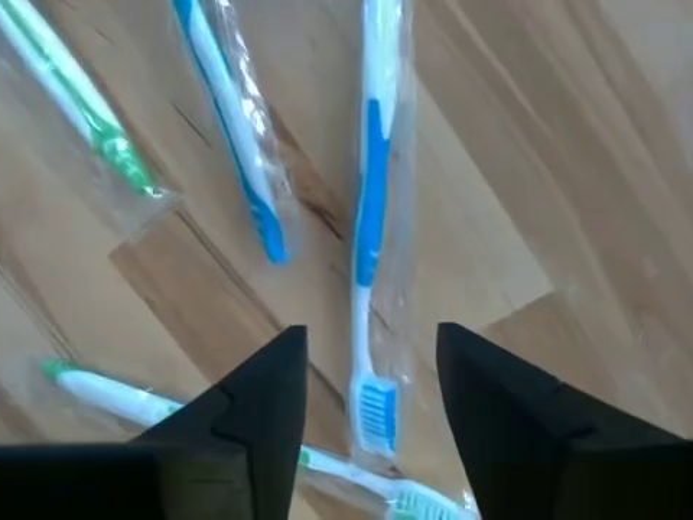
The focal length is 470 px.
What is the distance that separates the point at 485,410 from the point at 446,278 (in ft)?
0.282

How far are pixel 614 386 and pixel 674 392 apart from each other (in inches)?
0.77

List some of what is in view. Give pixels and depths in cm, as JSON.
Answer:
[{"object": "blue-and-white toothbrush", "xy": [368, 260], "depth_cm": 15.7}]

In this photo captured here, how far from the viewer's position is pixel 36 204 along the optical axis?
0.581ft

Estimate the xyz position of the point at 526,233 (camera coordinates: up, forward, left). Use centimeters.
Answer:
(0.9, 15.5, -5.9)

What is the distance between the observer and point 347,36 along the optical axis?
0.479 feet

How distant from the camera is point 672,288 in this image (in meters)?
0.154

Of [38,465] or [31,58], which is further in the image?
[31,58]

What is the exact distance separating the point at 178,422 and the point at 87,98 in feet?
0.464

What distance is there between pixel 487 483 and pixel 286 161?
0.376 ft

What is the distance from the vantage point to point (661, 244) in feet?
0.493

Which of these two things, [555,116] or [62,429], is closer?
[555,116]

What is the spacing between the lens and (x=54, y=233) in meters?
0.180

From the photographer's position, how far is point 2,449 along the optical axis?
0.034 m

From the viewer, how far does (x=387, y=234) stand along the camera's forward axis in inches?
6.33

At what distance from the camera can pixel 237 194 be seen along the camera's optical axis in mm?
165

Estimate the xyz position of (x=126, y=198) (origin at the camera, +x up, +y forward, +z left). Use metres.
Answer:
(0.022, 0.169, 0.081)

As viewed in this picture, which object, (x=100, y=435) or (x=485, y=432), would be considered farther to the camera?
(x=100, y=435)
